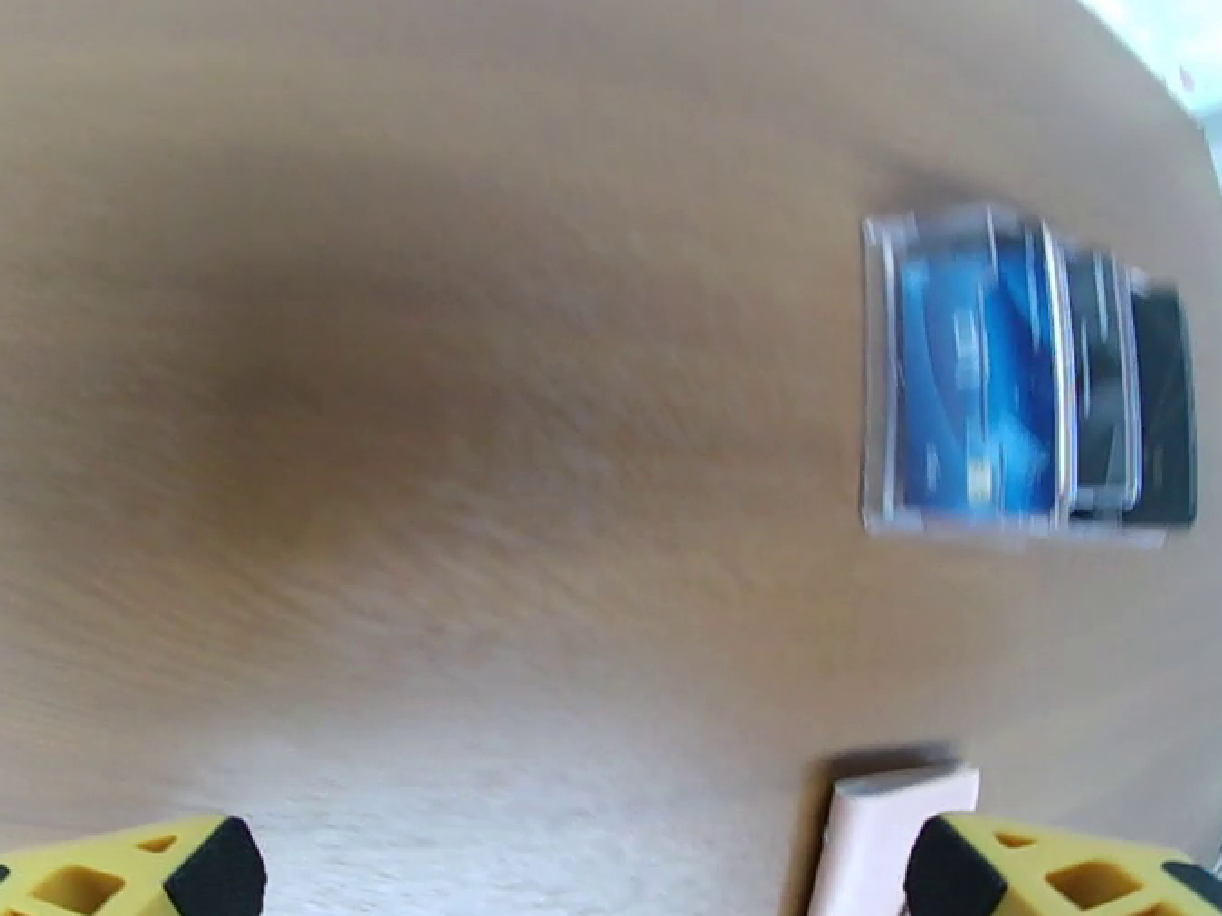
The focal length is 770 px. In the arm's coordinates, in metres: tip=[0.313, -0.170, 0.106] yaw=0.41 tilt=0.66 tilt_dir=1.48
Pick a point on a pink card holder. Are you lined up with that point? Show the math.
Pink card holder: at (875, 893)
Where the gripper would land if lowered vertically: (464, 716)
Error right in the picture ≈ 0.133 m
Error up in the picture ≈ -0.075 m
Picture right, in the arm's axes = (cos(yaw), sin(yaw)) = (cos(0.41), sin(0.41)) = (0.917, 0.399)
Picture up, in the arm's axes = (-sin(yaw), cos(yaw)) = (-0.399, 0.917)
Move = error right · picture right + error up · picture up = 0.133 · (0.917, 0.399) + (-0.075) · (-0.399, 0.917) = (0.152, -0.016) m
New position = tip + move = (0.313, -0.170) + (0.152, -0.016) = (0.465, -0.186) m
Length of the move = √(0.152² + (-0.016)²) = 0.153 m
Lined up (within 0.02 m)? 0.153 ≥ 0.02, so no
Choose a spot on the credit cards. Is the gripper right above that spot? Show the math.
Credit cards: at (1029, 377)
Where the gripper would land if lowered vertically: (464, 716)
Error right in the picture ≈ 0.160 m
Error up in the picture ≈ 0.093 m
Picture right, in the arm's axes = (cos(yaw), sin(yaw)) = (cos(0.41), sin(0.41)) = (0.917, 0.399)
Picture up, in the arm's axes = (-sin(yaw), cos(yaw)) = (-0.399, 0.917)
Move = error right · picture right + error up · picture up = 0.160 · (0.917, 0.399) + 0.093 · (-0.399, 0.917) = (0.110, 0.149) m
New position = tip + move = (0.313, -0.170) + (0.110, 0.149) = (0.423, -0.021) m
Length of the move = √(0.110² + 0.149²) = 0.185 m
Lined up (within 0.02 m)? 0.185 ≥ 0.02, so no
